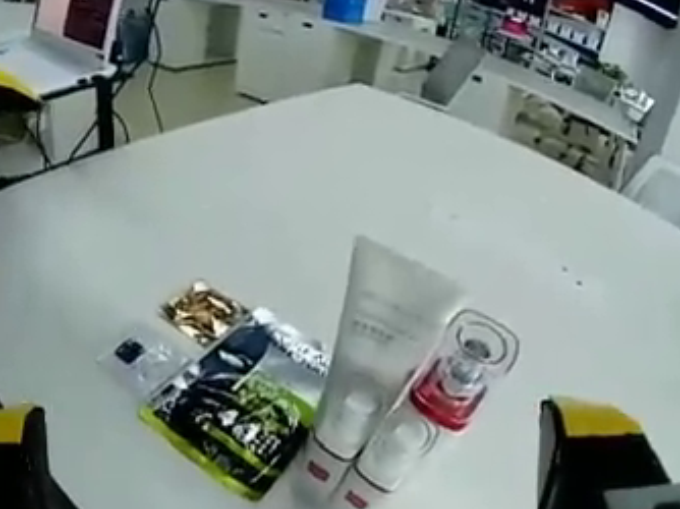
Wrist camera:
Which of the spot at pixel x=532, y=469 and the spot at pixel x=241, y=216 is at the greater distance from the camera?
=> Of the two, the spot at pixel x=532, y=469 and the spot at pixel x=241, y=216, the farther is the spot at pixel x=241, y=216.
Along the viewing direction, how far away is the spot at pixel x=281, y=294?
=> The depth of the spot at pixel x=281, y=294 is 437 mm.
Give the depth of the spot at pixel x=110, y=296 relative to the camera.
=> From where the picture was taken, the spot at pixel x=110, y=296 is about 376 mm away.
